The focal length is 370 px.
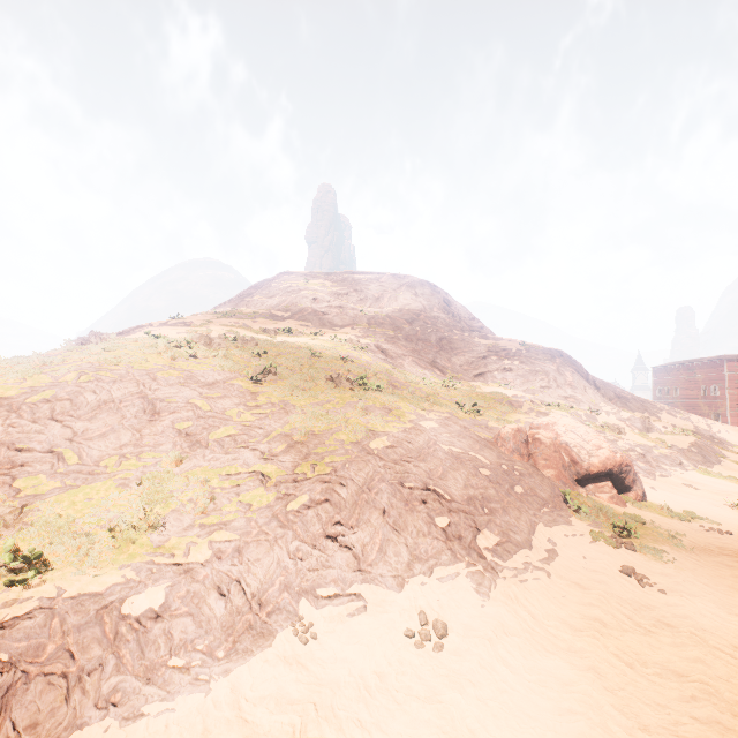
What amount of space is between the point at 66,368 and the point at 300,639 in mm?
9738

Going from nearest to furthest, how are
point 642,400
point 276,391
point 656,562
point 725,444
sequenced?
point 656,562
point 276,391
point 725,444
point 642,400

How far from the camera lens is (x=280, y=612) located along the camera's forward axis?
6.09m

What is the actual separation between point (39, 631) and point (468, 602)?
253 inches

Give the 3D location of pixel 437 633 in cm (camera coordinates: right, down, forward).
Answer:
(112, 431, 600)

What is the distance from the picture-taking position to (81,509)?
6832 millimetres

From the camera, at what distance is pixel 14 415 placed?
8.46 meters

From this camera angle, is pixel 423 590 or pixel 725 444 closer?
pixel 423 590

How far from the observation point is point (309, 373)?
14.6m

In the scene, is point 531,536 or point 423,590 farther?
point 531,536

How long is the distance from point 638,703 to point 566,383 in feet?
99.6

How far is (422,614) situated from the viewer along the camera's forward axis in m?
6.27

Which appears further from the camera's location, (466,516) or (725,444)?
(725,444)

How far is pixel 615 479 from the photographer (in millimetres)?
13195

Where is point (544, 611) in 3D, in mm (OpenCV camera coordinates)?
(3258, 4497, 6836)

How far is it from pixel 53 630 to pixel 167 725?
1.88 meters

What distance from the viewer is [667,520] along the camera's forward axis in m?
12.0

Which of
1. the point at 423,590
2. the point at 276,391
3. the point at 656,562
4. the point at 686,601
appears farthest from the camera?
the point at 276,391

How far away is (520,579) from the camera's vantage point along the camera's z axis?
297 inches

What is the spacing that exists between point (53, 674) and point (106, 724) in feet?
2.96

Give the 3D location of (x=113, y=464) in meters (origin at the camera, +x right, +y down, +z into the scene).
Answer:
(-5.62, 2.09, 8.12)

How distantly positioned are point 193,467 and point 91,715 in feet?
15.1

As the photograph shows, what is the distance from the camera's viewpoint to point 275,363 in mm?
15484
